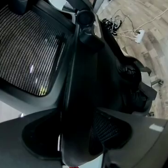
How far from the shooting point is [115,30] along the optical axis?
119.5 centimetres

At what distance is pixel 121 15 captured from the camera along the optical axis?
103.2cm

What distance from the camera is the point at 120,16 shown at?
1068 mm

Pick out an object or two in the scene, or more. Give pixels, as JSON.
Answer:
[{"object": "chair", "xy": [21, 57]}]

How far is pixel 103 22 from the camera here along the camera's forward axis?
51.64 inches

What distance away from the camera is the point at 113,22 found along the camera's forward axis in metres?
1.185

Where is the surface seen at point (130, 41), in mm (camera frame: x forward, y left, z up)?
(953, -823, 692)

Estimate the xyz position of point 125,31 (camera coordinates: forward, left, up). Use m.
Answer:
(1.019, -0.820, 0.958)

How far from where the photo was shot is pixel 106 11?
1465mm

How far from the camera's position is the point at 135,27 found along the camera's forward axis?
0.819 m

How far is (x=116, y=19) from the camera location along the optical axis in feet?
3.819
